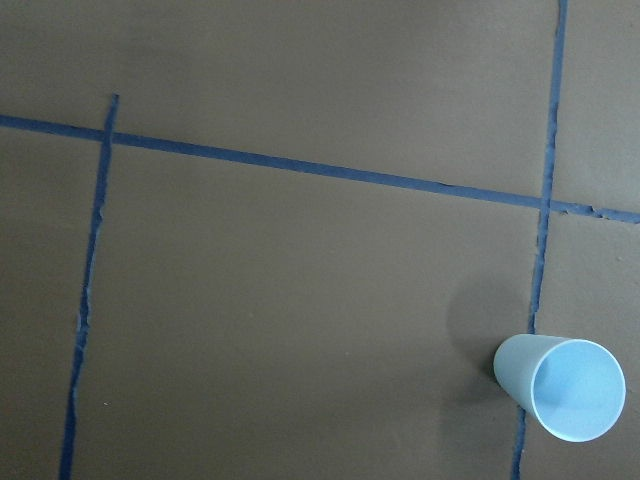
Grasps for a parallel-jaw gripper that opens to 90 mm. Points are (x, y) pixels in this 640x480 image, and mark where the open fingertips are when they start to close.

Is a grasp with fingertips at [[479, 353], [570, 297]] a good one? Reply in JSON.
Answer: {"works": false, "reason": "slips"}

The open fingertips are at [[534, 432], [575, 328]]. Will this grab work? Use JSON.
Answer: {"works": true}

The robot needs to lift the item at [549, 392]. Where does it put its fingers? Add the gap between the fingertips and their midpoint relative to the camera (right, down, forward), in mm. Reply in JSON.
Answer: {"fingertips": [[535, 433], [577, 329]], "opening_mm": 90, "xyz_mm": [190, 111, 373]}

